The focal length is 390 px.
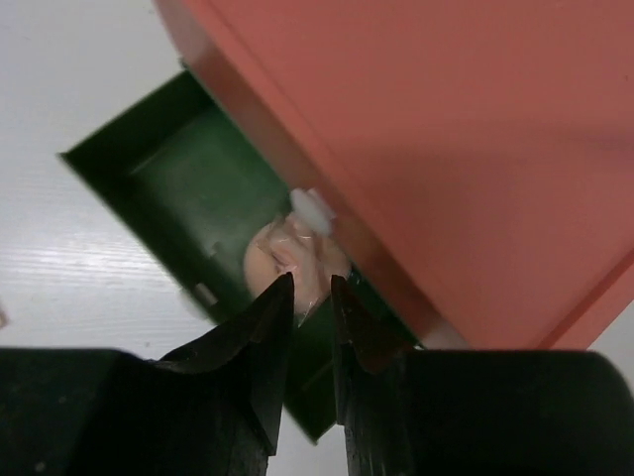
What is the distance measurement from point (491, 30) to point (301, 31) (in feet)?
0.202

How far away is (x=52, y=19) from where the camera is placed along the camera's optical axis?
0.305 meters

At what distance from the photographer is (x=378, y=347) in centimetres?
8.1

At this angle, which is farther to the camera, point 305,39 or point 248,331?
point 305,39

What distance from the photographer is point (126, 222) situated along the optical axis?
0.193 metres

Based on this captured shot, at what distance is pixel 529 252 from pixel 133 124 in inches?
7.69

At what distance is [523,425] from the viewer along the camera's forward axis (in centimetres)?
3.0

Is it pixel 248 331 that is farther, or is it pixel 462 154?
pixel 462 154

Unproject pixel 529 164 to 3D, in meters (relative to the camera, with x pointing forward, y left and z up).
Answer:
(0.125, -0.066, 0.023)

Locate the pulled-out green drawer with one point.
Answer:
[168, 188]

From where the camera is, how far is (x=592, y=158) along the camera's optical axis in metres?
0.129

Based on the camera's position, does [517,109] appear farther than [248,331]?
Yes

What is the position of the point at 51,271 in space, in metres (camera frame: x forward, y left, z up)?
(0.298, 0.213, -0.028)

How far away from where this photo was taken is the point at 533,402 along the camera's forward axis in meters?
0.031

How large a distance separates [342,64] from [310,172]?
3.3cm

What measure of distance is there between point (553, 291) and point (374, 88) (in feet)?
0.283

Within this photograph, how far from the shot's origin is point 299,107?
113 mm

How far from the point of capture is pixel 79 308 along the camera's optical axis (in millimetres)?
301
